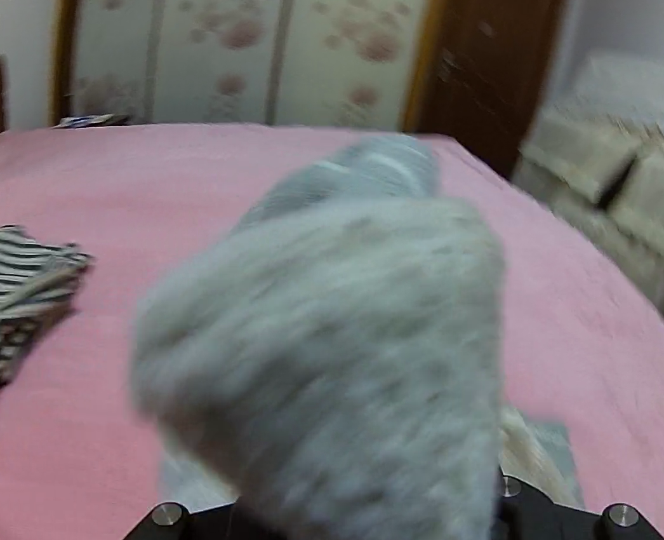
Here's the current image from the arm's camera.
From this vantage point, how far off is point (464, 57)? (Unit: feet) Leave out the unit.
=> 7.7
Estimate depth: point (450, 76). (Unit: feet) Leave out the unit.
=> 7.9
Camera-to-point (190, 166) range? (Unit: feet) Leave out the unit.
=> 2.7
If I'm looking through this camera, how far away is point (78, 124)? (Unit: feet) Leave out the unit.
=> 4.9
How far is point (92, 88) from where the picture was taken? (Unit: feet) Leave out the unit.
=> 5.9
